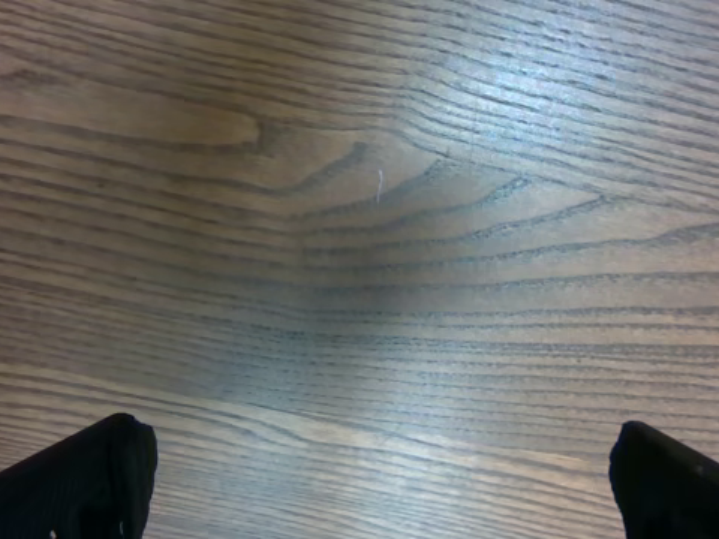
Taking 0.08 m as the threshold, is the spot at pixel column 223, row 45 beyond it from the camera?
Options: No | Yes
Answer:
Yes
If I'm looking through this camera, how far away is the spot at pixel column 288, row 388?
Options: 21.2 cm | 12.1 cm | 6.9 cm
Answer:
21.2 cm
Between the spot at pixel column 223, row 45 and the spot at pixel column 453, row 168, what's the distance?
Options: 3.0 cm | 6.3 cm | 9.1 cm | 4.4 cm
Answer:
9.1 cm
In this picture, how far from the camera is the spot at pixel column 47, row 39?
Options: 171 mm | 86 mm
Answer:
171 mm
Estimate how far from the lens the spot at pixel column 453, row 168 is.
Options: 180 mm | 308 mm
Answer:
180 mm
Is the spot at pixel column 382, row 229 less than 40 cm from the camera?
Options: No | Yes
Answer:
Yes
